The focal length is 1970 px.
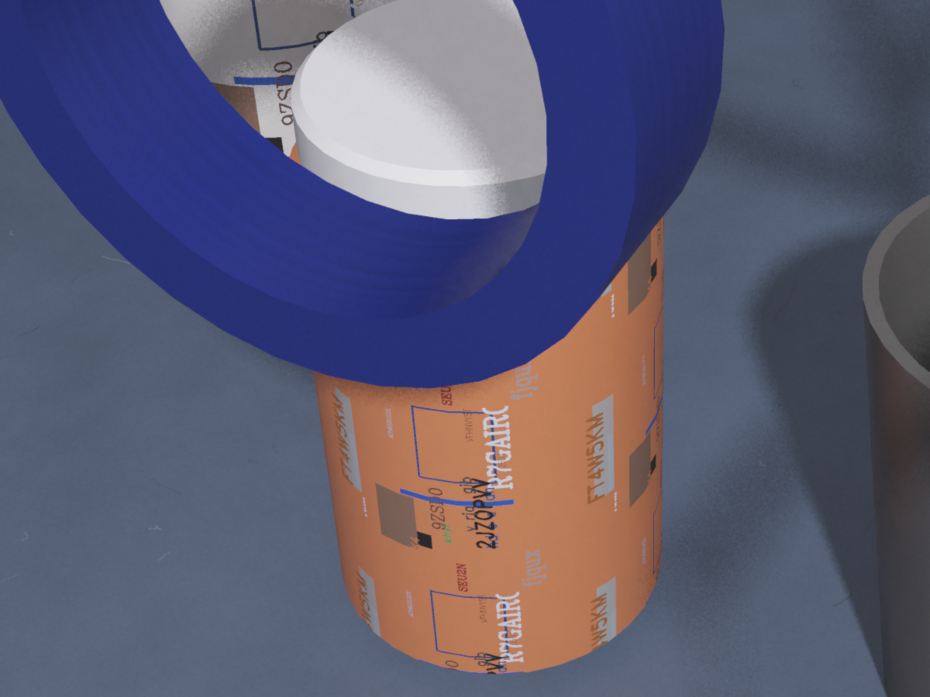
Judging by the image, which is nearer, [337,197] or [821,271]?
[337,197]

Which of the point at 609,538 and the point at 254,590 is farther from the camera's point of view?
the point at 254,590

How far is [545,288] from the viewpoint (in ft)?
0.772

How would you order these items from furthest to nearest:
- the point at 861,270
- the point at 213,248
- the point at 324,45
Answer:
the point at 861,270, the point at 324,45, the point at 213,248

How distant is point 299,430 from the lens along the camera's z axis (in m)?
0.509

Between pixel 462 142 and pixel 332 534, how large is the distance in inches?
5.84

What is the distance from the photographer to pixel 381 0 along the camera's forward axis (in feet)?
1.708

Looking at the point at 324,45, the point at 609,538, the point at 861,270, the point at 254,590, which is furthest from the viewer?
the point at 861,270

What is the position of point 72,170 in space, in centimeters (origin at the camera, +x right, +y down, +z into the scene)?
(-5.3, -2.4, 26.7)

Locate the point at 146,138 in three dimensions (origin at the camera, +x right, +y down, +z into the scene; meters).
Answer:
(-0.044, -0.029, 0.269)

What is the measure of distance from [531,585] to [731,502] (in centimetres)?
8.2

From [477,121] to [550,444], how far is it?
6.9 cm

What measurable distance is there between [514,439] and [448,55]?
77 mm

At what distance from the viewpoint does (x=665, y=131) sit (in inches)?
8.74

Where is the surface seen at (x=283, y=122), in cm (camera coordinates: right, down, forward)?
(-4.9, -6.1, 52.8)

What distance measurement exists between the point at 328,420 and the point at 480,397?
1.83 inches

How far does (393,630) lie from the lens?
0.439 meters

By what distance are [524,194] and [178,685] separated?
0.513 feet

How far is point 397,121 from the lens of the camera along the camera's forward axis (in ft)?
1.206

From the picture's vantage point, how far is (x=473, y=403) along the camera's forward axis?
384mm

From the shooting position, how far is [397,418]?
39.2 centimetres

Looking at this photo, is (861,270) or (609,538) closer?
(609,538)

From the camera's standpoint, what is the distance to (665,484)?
0.486 meters
